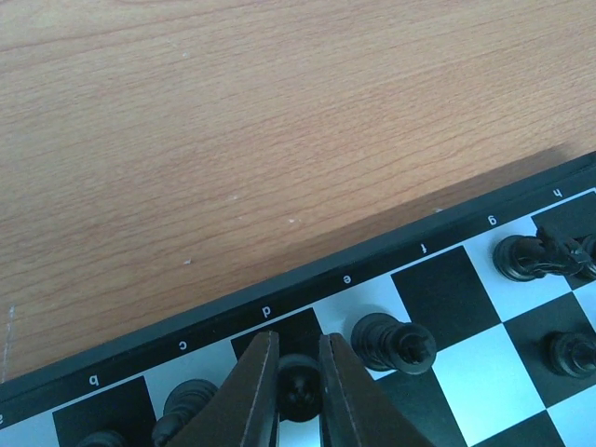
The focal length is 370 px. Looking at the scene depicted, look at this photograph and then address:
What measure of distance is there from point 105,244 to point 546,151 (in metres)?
0.20

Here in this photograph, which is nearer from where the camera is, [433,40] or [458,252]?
[458,252]

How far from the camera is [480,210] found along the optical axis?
0.14 m

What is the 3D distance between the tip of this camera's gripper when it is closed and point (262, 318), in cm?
3.8

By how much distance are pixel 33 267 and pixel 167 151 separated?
0.07 meters

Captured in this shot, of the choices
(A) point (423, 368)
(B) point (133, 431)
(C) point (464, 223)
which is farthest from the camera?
(C) point (464, 223)

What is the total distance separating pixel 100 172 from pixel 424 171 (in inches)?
5.72

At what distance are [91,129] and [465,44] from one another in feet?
0.62

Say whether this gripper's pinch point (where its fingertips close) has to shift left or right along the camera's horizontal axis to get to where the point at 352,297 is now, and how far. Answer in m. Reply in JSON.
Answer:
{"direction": "right", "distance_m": 0.020}

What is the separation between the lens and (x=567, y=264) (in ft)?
0.37

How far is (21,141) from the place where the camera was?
16.3cm

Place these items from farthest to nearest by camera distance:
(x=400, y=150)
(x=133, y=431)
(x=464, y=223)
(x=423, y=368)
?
1. (x=400, y=150)
2. (x=464, y=223)
3. (x=133, y=431)
4. (x=423, y=368)

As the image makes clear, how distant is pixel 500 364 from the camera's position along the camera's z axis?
0.13 metres

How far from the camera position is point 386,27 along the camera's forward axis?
18.6 cm

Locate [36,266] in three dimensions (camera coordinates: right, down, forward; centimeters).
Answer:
(-10.7, 1.7, 14.9)

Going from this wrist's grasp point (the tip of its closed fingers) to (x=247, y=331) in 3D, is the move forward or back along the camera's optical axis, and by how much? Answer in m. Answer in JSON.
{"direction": "forward", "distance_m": 0.034}

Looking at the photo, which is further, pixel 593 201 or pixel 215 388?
pixel 593 201

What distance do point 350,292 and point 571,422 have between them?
0.09 metres

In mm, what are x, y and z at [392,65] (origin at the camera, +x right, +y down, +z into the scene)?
(48, -79, 180)

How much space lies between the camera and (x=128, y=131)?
166mm

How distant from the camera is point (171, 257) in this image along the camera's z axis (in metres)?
0.15

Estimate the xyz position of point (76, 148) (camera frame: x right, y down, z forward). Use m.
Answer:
(-0.098, -0.034, 0.163)

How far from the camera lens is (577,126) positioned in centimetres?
17.5

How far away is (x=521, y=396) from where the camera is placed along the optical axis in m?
0.13

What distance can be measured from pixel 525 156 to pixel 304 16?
0.13 m

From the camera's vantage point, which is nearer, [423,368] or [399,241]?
[423,368]

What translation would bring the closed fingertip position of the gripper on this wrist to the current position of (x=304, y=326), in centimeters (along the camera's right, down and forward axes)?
(0.2, 0.2, 3.6)
